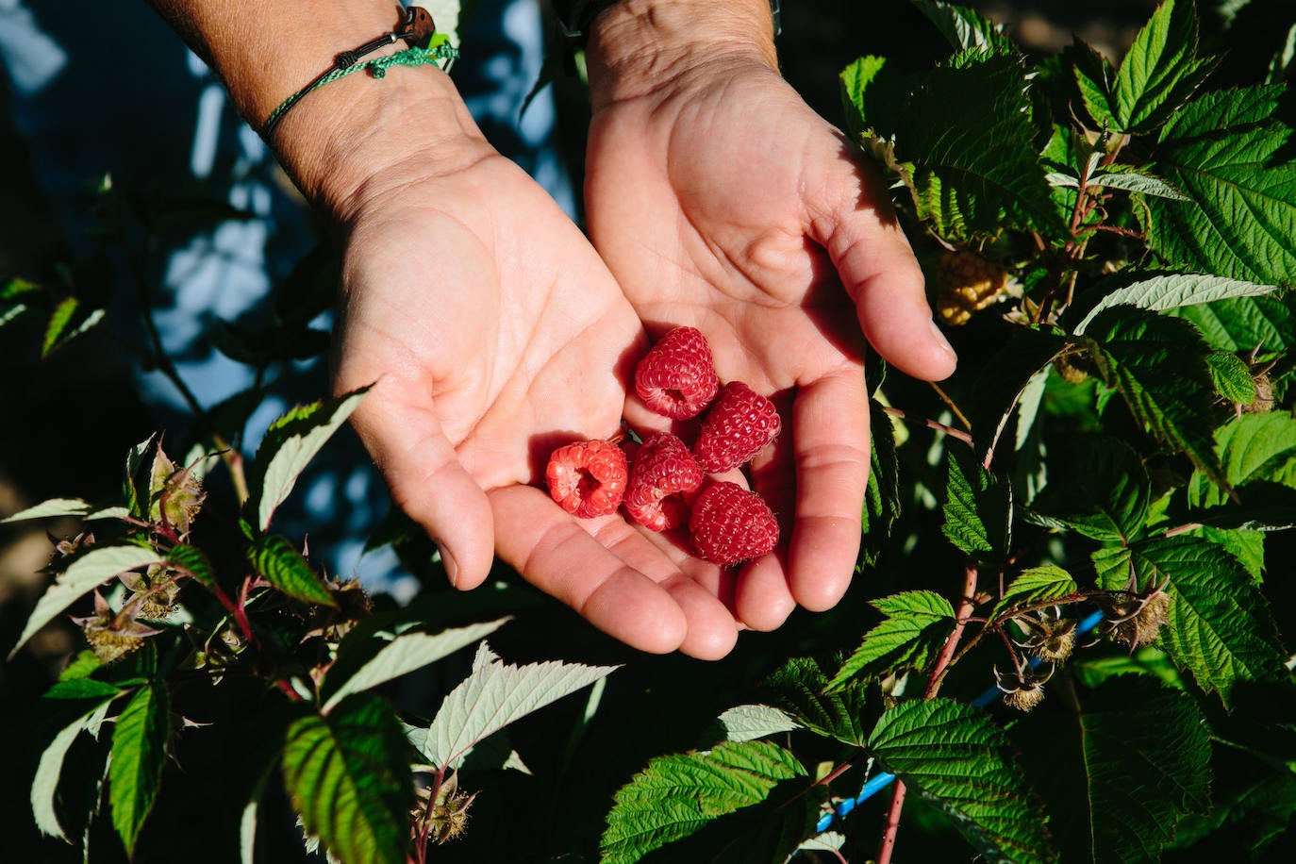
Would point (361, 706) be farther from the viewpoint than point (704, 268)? No.
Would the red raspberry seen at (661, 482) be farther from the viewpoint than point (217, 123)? No.
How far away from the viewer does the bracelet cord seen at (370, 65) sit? 356 millimetres.
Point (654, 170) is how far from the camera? 355 millimetres.
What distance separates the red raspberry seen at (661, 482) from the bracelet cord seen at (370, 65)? 165 millimetres.
